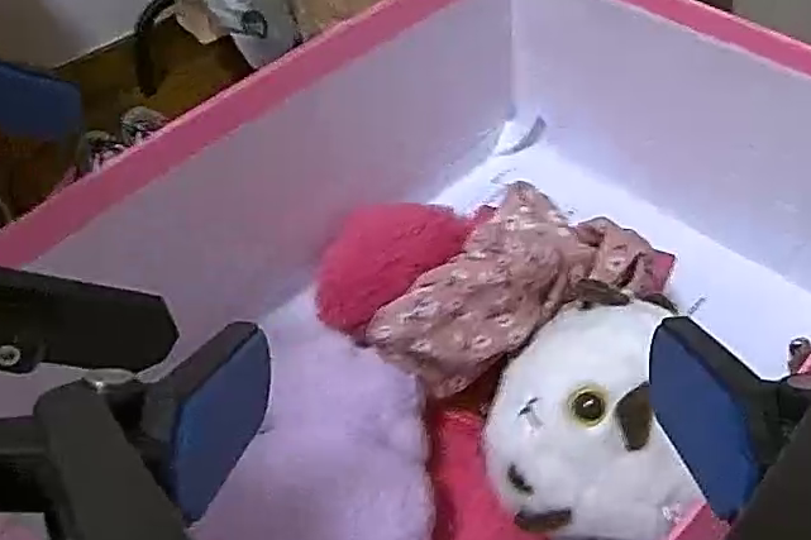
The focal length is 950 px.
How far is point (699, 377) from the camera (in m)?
0.120
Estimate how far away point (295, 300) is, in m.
0.380
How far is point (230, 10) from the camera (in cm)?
137.9
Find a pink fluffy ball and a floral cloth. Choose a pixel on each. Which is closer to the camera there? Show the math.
Pink fluffy ball: pixel (386, 264), depth ≈ 34.9 cm
Floral cloth: pixel (519, 277), depth ≈ 28.9 cm
Depths: 28.9 < 34.9
Closer to the camera: floral cloth
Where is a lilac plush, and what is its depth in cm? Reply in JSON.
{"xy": [329, 467], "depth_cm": 27.2}
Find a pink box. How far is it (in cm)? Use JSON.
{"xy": [797, 62], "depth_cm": 31.8}
